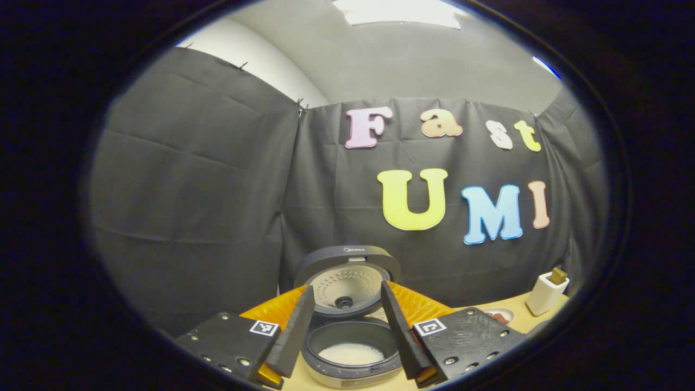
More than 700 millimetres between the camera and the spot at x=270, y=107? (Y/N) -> Y
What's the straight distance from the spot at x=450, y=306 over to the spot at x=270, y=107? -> 1714 millimetres
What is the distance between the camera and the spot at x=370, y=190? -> 865 millimetres
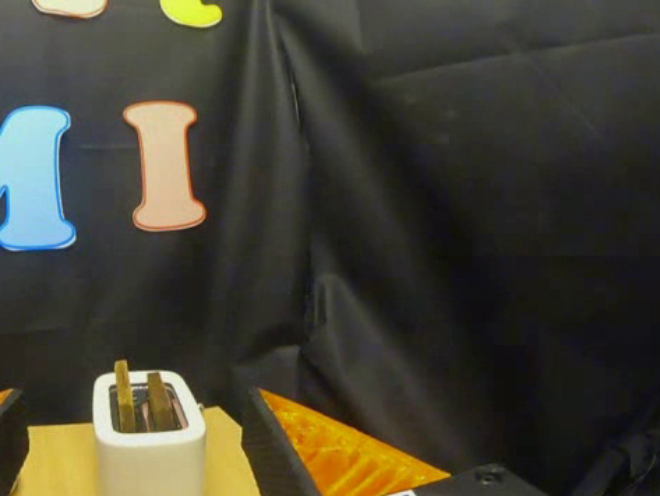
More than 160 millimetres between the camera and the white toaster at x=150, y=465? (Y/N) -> Y
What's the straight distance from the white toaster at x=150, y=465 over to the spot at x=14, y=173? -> 671 millimetres
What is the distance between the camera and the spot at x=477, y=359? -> 794 millimetres
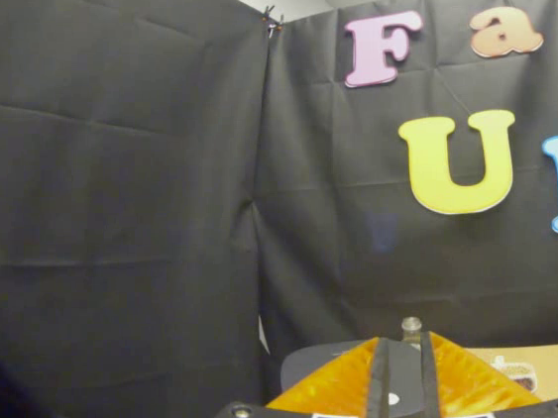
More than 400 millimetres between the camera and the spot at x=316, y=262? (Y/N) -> Y
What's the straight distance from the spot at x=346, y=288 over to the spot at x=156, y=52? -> 1091 millimetres
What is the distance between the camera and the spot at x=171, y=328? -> 888 millimetres
